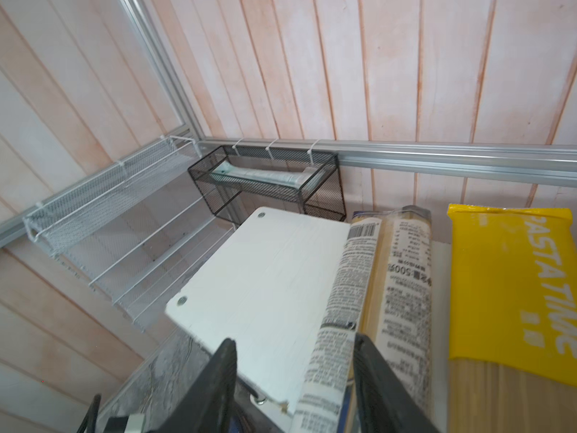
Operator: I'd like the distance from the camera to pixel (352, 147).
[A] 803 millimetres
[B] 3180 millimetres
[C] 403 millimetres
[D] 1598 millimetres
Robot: [C]
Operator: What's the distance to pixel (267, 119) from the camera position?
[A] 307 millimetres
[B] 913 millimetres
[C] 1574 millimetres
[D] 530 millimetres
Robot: [D]
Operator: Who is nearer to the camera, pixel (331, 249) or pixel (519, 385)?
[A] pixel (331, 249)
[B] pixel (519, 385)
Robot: [B]
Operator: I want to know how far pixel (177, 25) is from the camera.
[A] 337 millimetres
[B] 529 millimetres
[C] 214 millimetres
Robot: [B]
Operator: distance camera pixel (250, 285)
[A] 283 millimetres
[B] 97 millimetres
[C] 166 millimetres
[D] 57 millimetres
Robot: [A]
